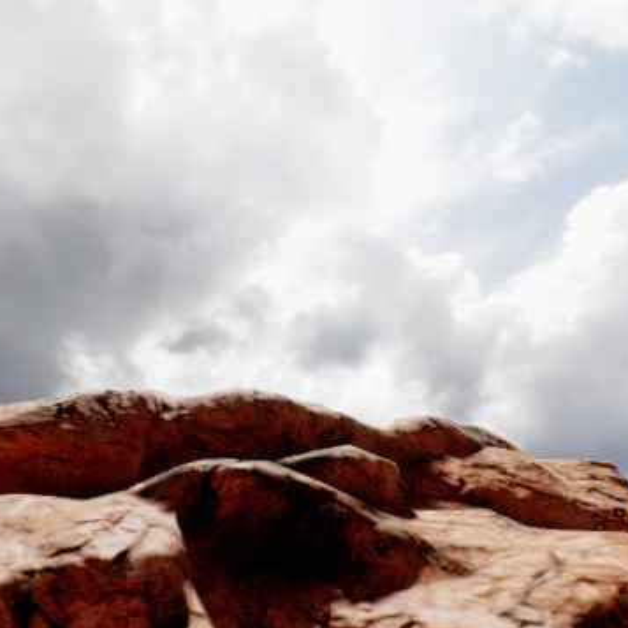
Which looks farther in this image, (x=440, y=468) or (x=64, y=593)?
(x=440, y=468)

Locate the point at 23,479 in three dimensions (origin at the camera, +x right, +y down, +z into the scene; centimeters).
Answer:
(-1261, 734, 2298)

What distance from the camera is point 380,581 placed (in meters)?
18.4

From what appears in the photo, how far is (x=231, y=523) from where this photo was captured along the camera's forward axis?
19943 millimetres

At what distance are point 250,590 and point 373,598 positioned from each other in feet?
13.1

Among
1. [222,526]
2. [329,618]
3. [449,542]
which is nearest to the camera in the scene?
[329,618]

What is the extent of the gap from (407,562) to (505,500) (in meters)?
12.4

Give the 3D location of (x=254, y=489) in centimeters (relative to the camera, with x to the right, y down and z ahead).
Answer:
(-225, 672, 2019)

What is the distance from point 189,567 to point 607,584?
42.7ft

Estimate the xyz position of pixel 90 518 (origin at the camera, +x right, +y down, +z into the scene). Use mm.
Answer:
(-7563, 7025, 17878)

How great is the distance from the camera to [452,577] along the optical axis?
62.4ft

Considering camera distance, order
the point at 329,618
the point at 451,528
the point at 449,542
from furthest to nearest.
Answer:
the point at 451,528
the point at 449,542
the point at 329,618

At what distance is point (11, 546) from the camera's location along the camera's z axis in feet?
51.2

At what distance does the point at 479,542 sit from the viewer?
71.0ft

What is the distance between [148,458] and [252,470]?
23.1ft

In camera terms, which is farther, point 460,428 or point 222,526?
point 460,428

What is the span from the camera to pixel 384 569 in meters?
18.9

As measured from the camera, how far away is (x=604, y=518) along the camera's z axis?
30.2m

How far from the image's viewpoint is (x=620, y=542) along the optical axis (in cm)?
2058

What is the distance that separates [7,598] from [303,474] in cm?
1242

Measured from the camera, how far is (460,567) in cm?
1958

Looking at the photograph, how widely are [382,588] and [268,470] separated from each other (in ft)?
19.6

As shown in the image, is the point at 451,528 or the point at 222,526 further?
the point at 451,528
